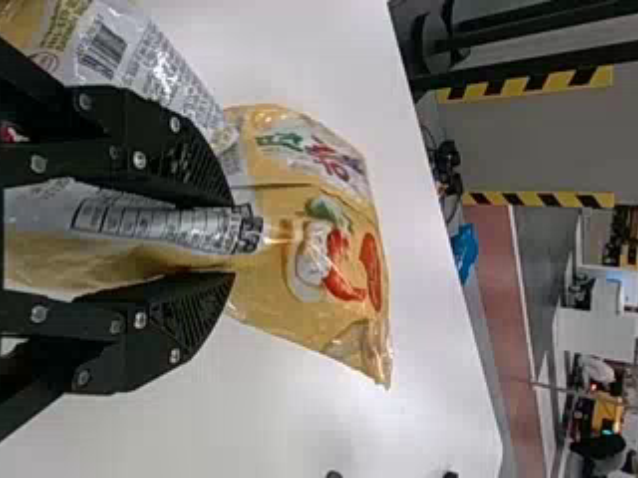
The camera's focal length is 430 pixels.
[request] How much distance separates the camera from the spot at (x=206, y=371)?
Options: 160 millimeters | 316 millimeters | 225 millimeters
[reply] 316 millimeters
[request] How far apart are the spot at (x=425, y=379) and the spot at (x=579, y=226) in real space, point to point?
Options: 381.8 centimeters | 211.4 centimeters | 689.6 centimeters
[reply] 689.6 centimeters
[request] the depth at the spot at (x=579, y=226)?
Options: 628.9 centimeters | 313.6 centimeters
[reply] 628.9 centimeters
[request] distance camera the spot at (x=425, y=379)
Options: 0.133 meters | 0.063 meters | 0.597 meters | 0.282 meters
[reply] 0.597 meters
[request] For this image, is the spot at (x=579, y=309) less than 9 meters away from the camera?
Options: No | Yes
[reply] Yes
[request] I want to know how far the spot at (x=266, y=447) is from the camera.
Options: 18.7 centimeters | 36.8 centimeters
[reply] 36.8 centimeters
